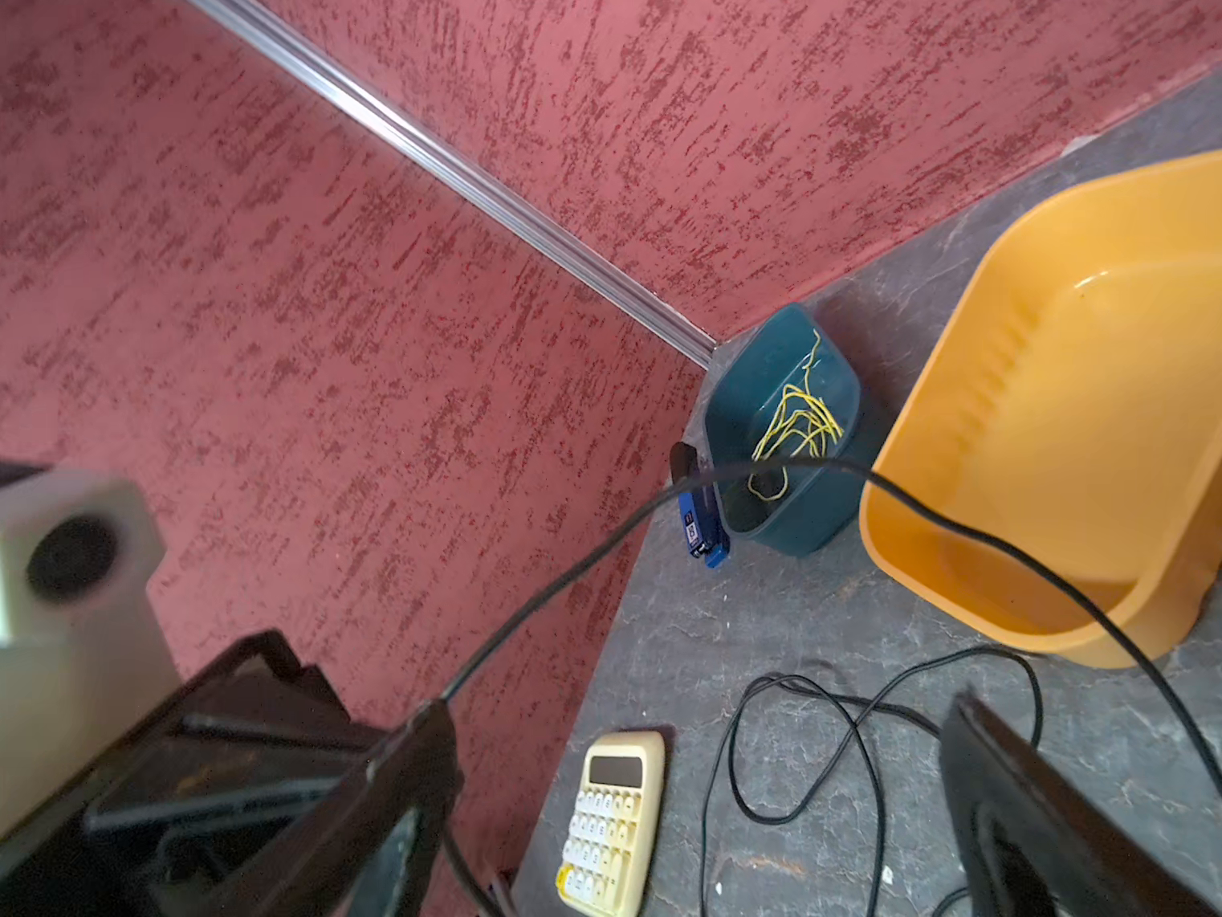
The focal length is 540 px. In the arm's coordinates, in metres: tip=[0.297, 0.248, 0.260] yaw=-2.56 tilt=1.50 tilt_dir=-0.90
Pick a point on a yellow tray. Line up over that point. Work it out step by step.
Yellow tray: pixel (1093, 423)
Going straight down, the gripper lands: below the image
Gap right in the image ≈ 0.077 m
Gap up in the image ≈ 0.209 m
Image right, in the arm's axes = (cos(yaw), sin(yaw)) = (cos(-2.56), sin(-2.56)) = (-0.836, -0.549)
Image up, in the arm's axes = (-sin(yaw), cos(yaw)) = (0.549, -0.836)
Move = gap right · image right + gap up · image up = 0.077 · (-0.836, -0.549) + 0.209 · (0.549, -0.836) = (0.050, -0.217) m
New position = tip + move = (0.297, 0.248) + (0.050, -0.217) = (0.347, 0.031) m
Distance to move = √(0.050² + (-0.217)²) = 0.223 m
Already lined up (within 0.02 m)? 0.223 ≥ 0.02, so no
